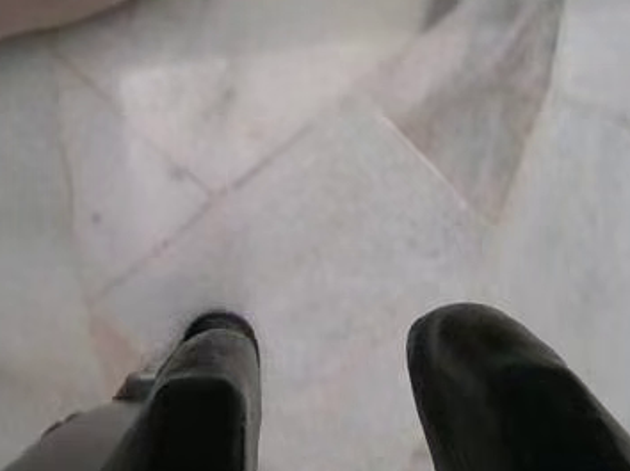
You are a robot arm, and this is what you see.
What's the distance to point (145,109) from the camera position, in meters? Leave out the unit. 0.607
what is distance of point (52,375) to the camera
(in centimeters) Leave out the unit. 60.0
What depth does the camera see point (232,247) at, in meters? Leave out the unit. 0.619
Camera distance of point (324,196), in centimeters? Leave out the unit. 62.8
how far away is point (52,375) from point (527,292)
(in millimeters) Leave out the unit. 424
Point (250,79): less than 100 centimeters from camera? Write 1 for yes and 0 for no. 1
